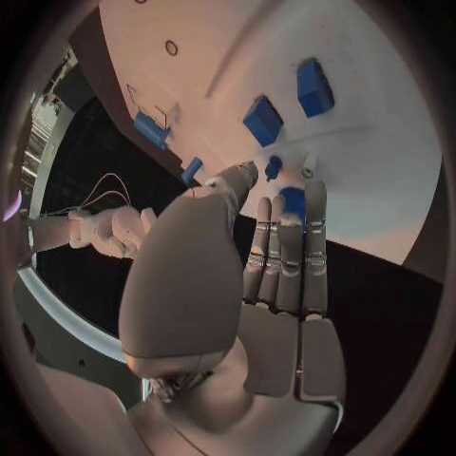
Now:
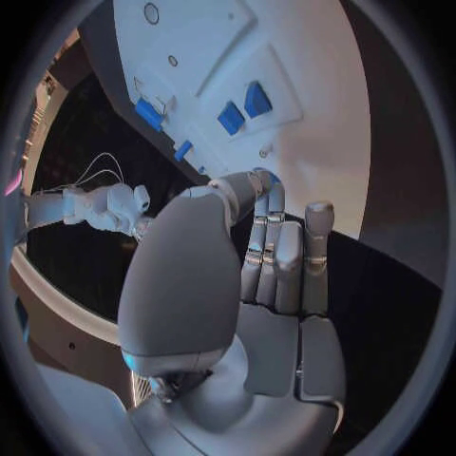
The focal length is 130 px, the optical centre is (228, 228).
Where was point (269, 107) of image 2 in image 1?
[331, 102]
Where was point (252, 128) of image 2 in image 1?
[293, 136]
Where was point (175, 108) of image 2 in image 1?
[179, 119]
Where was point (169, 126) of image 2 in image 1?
[174, 142]
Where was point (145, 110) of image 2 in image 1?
[145, 126]
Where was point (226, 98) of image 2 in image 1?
[255, 92]
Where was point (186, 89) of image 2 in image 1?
[193, 89]
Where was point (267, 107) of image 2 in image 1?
[329, 101]
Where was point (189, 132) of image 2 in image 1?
[198, 147]
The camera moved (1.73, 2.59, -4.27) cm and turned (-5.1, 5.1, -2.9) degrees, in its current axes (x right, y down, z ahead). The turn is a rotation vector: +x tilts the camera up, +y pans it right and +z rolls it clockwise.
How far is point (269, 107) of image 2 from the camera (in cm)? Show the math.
In image 1: (331, 102)
Lens distortion: too large to triangulate
Estimated depth ≈ 8.3 cm
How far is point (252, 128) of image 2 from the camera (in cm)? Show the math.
In image 1: (293, 136)
Lens distortion: too large to triangulate
Estimated depth ≈ 11.8 cm
